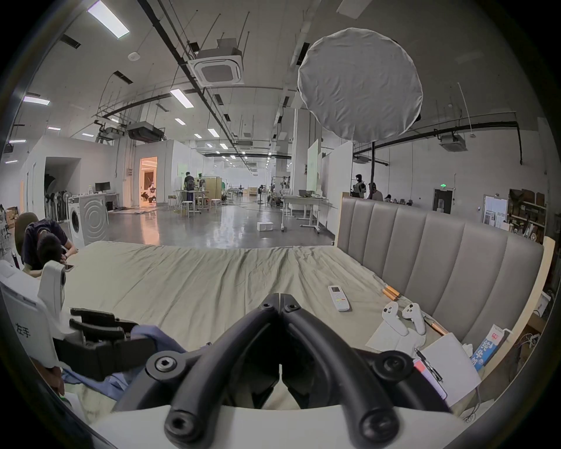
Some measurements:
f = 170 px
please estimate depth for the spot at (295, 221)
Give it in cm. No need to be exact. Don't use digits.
four hundred fifty-five centimetres

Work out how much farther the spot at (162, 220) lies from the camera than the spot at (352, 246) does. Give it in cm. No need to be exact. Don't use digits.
three hundred one centimetres

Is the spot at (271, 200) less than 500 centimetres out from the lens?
no

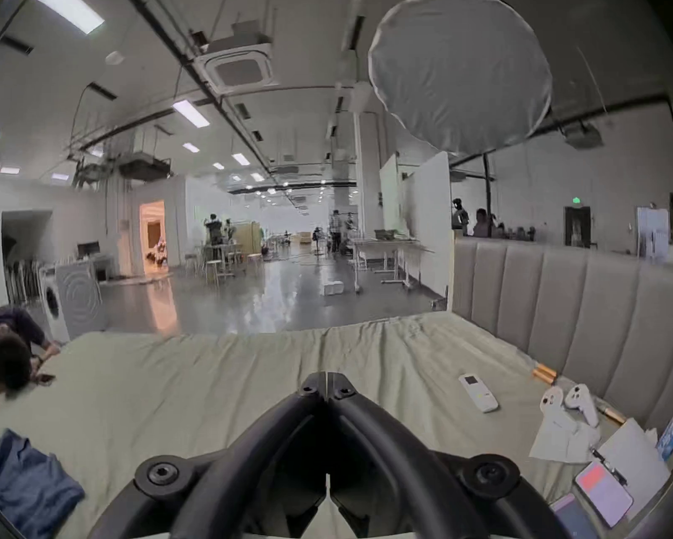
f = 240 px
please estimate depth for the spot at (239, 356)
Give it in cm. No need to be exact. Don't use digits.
seventy-three centimetres

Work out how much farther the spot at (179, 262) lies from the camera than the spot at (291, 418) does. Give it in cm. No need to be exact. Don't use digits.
six hundred five centimetres

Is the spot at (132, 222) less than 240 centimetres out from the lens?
no

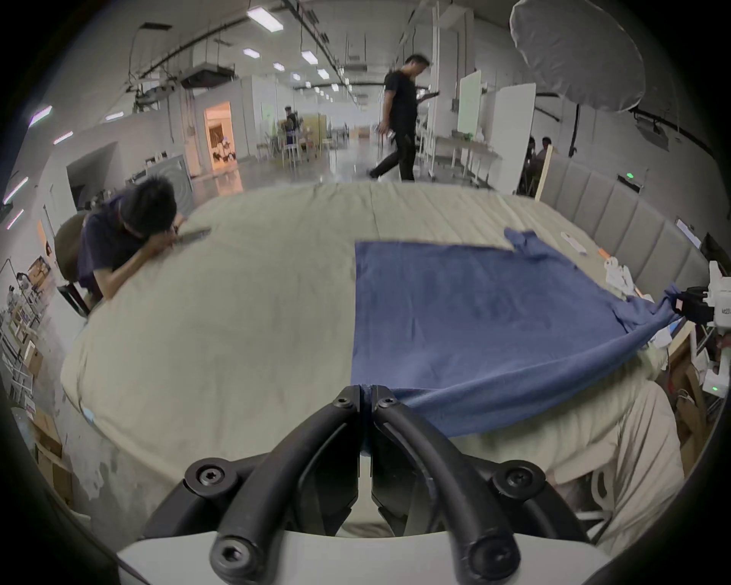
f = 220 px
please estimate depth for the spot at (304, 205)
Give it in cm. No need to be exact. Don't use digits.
seventy-one centimetres

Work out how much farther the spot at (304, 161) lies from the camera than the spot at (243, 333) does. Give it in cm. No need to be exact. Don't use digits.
four hundred seven centimetres

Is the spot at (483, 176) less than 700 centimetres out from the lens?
yes

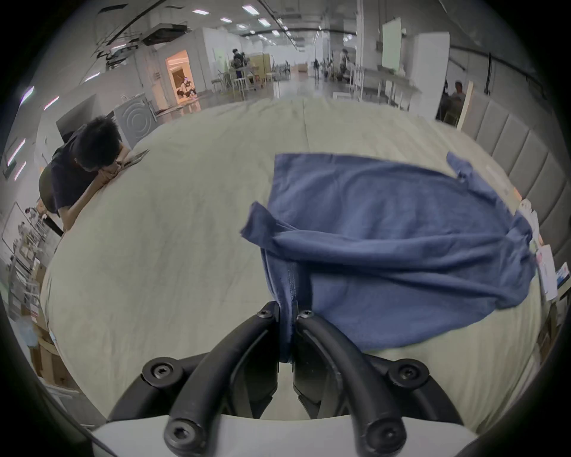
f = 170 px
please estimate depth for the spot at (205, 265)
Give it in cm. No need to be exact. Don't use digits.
seventeen centimetres

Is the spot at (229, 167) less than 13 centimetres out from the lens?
no

